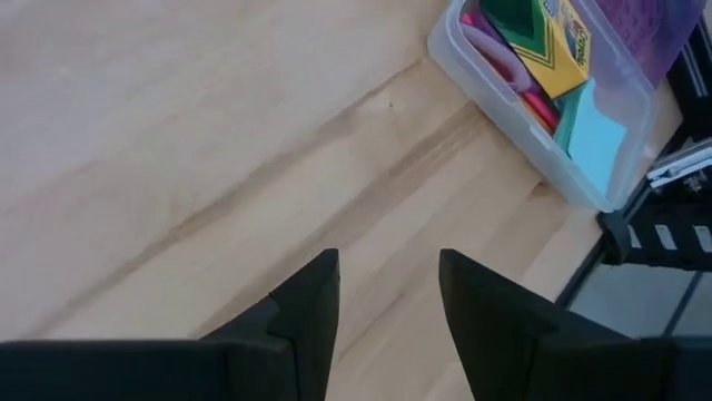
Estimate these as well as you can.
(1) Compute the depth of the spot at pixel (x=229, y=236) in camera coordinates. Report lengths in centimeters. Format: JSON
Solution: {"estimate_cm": 19.3}
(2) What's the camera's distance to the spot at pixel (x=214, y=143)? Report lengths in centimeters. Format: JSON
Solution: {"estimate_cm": 19.1}
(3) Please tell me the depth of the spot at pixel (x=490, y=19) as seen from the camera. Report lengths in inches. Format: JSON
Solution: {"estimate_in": 10.1}
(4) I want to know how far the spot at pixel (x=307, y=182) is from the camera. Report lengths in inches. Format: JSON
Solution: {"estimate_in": 8.4}
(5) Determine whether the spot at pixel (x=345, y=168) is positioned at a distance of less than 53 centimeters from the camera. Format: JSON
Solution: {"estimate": true}
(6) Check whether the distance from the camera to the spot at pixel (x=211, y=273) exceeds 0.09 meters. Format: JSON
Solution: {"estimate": true}
